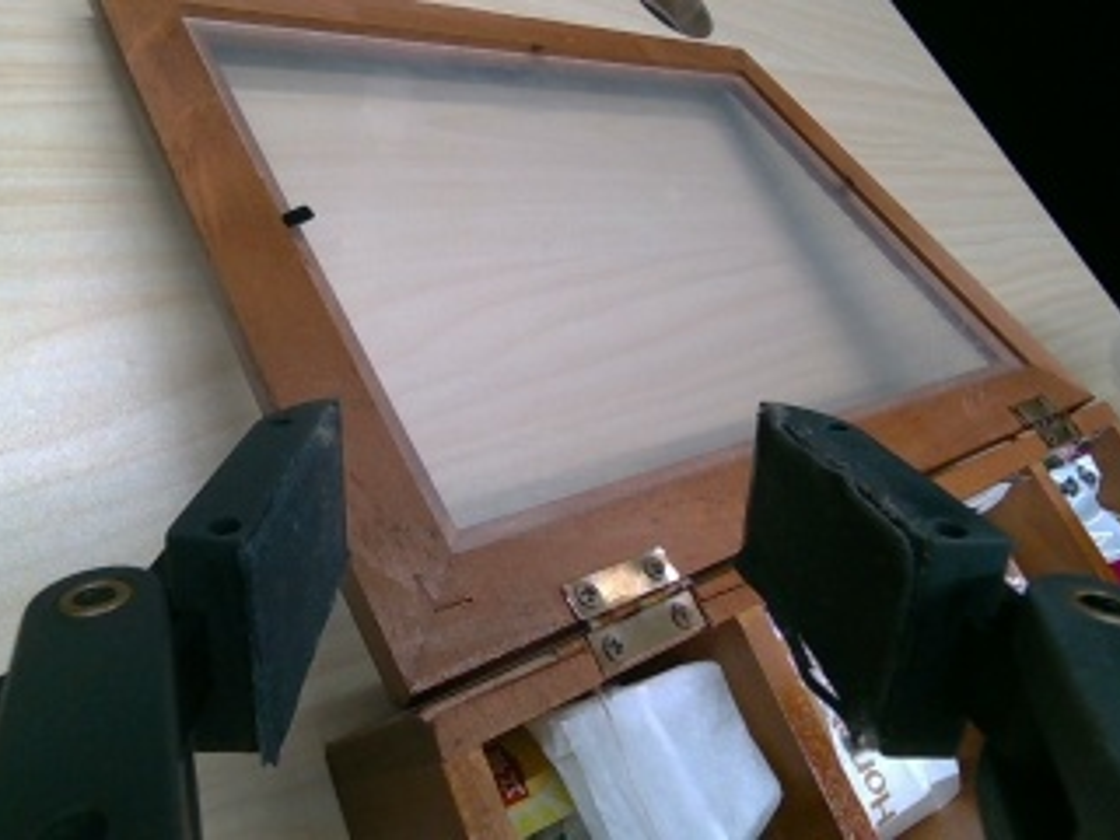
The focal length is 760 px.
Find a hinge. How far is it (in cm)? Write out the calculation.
Pixel: (631, 603)
Edge pixels: (616, 565), (656, 651)
Size in pixels = sqrt((656 - 616)**2 + (651 - 565)**2) = 95 px
Actual size ~ 1.5 cm
Depth = focal length * actual size / size in pixels = 760 * 1.5 / 95 = 12.0 cm
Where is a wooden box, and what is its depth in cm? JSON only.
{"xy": [554, 246], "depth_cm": 23.8}
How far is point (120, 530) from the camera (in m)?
0.144
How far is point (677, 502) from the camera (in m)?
0.147
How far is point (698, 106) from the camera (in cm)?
32.2
